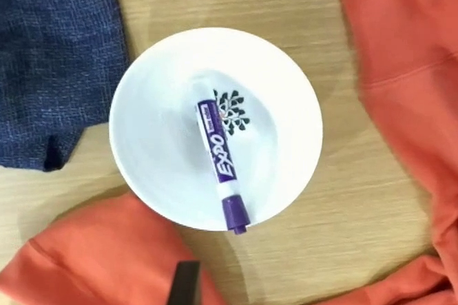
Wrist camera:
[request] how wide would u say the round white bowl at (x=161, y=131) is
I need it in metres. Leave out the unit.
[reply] 0.150
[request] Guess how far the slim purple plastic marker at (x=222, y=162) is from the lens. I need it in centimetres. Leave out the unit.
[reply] 37.6
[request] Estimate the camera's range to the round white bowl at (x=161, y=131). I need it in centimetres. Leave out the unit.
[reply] 40.1
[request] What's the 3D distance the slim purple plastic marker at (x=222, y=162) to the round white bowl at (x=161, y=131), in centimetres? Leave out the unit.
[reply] 6.2
